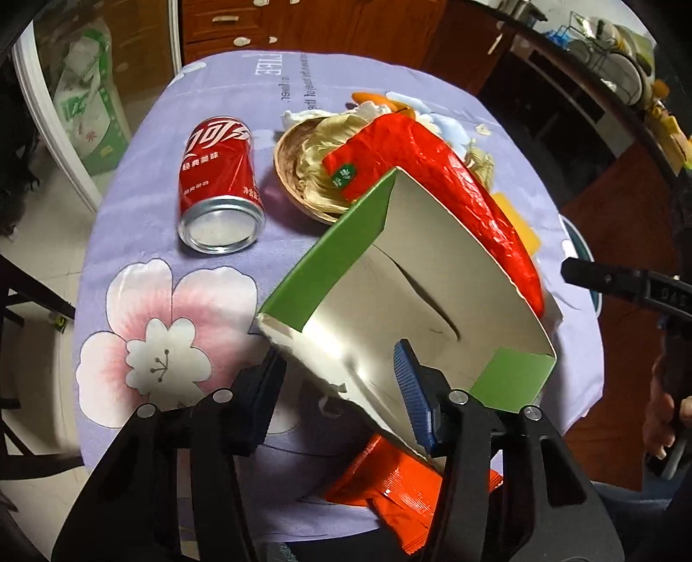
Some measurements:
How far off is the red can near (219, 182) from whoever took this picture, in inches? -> Approximately 5.3 inches.
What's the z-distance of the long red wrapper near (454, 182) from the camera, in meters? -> I'd say 0.143 meters.
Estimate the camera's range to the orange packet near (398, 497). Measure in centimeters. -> Looks like 11.2 centimeters.
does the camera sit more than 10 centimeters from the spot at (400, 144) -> Yes
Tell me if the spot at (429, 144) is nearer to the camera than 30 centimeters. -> Yes
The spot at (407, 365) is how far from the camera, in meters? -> Depth: 0.099 meters.
